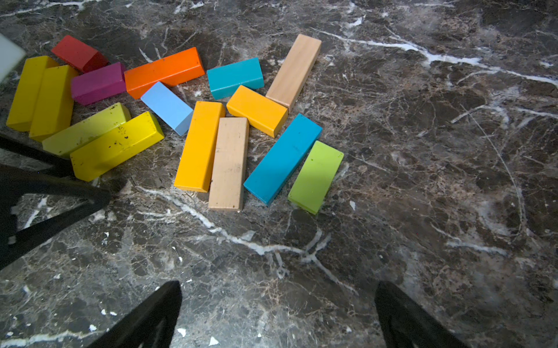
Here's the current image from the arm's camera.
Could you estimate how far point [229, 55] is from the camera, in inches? It's about 9.8 inches away.
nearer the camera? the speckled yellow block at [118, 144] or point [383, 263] Point [383, 263] is in front.
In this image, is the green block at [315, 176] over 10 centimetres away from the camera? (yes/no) yes
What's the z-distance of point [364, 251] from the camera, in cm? About 17.5 centimetres from the camera.
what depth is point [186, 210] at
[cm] Somewhere near 19.5 centimetres.
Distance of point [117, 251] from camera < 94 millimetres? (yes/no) no
